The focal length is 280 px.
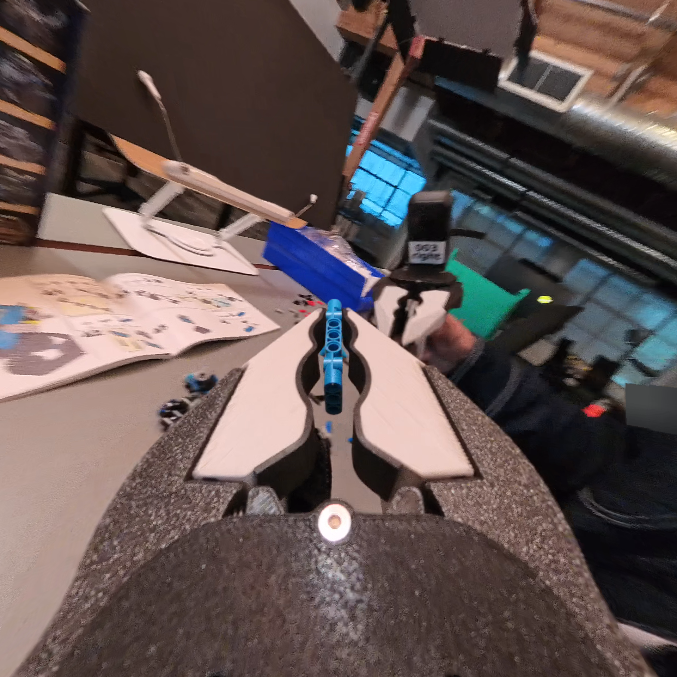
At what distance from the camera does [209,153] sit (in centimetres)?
38.6

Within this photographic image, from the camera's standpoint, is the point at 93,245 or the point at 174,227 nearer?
the point at 93,245

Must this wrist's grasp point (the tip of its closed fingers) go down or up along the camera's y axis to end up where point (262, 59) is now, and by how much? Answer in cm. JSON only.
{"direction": "up", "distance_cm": 38.9}

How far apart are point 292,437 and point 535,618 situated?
0.053 m

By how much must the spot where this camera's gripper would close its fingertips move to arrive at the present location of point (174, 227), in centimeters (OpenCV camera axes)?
(-31.3, -19.6, 38.7)

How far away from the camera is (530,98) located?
2.707m

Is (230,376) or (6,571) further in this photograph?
(6,571)

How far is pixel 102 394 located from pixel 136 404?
23 mm

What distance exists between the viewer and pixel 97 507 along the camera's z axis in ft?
0.511

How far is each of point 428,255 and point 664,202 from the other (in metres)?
5.150

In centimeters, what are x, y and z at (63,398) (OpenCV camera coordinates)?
(-18.6, 4.1, 19.3)

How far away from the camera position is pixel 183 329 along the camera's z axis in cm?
29.7

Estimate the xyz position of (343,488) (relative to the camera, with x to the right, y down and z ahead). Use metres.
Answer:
(0.005, 0.133, 0.252)

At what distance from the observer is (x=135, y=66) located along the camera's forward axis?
1.004 feet

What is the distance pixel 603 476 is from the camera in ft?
1.099

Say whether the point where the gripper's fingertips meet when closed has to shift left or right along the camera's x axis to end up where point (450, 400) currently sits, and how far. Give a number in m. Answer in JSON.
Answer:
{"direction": "right", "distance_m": 0.033}

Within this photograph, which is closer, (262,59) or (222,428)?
(222,428)

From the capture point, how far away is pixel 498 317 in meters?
1.371

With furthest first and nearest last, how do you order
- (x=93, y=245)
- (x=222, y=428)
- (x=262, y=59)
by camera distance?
(x=262, y=59)
(x=93, y=245)
(x=222, y=428)

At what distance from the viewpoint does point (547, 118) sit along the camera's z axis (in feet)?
9.336

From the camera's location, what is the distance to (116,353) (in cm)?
23.1

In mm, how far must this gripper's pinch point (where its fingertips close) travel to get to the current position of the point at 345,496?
177

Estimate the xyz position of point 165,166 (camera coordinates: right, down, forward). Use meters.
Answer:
(-0.212, -0.212, 0.349)

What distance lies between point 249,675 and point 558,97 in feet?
13.154

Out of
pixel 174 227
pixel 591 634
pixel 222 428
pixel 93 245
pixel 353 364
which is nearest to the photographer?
pixel 591 634

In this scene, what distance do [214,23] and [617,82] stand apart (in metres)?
4.279

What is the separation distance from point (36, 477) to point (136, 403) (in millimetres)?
70
